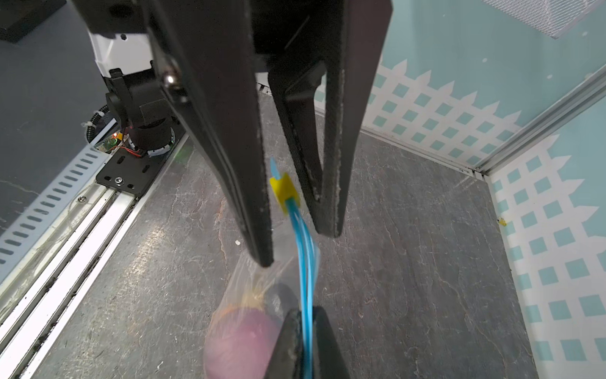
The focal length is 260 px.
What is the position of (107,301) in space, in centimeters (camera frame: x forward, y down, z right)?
(33.2, 13.2, -24.7)

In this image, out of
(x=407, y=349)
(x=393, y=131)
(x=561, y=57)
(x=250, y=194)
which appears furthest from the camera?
(x=393, y=131)

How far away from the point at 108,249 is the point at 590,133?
0.885m

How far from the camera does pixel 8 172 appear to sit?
370 mm

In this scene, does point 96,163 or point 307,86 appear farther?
point 96,163

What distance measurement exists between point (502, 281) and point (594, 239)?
16.3 cm

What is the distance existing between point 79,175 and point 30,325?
7.54 inches

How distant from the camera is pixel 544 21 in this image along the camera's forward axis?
33.6 centimetres

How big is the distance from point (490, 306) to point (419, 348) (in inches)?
7.24

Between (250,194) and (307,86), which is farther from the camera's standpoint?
(307,86)

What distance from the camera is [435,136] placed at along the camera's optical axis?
2.267 feet

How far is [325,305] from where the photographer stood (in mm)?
401

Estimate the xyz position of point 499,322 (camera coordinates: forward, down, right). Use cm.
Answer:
(46.9, 22.7, 36.0)

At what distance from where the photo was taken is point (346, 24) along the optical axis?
0.247ft

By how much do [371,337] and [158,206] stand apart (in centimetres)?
37.9

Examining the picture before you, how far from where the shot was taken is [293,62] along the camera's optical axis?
10.7 centimetres

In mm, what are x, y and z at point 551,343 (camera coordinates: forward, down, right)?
(470, 264, 457)

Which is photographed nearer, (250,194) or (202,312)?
(250,194)

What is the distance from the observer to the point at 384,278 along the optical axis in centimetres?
45.0

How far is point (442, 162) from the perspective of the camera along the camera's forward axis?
25.65 inches

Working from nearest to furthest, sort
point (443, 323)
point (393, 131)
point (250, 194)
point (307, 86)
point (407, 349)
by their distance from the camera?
point (250, 194) → point (307, 86) → point (407, 349) → point (443, 323) → point (393, 131)

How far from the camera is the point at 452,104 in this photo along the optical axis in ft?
2.004

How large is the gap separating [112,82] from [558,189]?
81.2 centimetres
